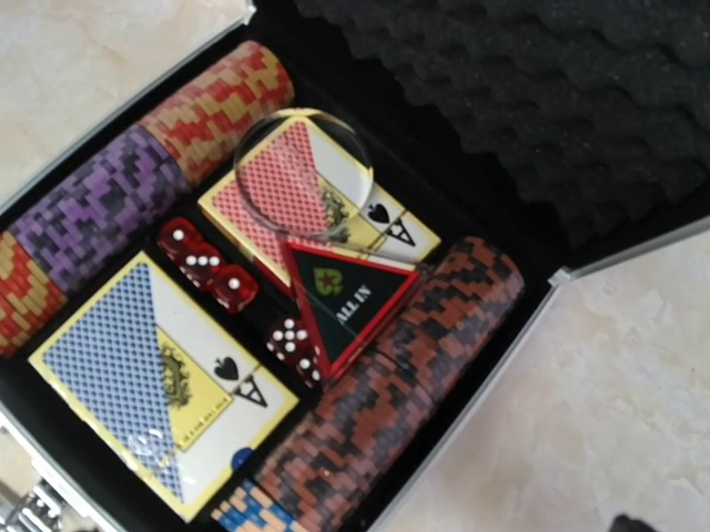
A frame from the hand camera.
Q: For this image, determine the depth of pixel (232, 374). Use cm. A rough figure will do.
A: About 22 centimetres.
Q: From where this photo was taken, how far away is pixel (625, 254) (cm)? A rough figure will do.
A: About 21 centimetres.
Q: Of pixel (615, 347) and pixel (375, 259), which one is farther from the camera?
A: Pixel (615, 347).
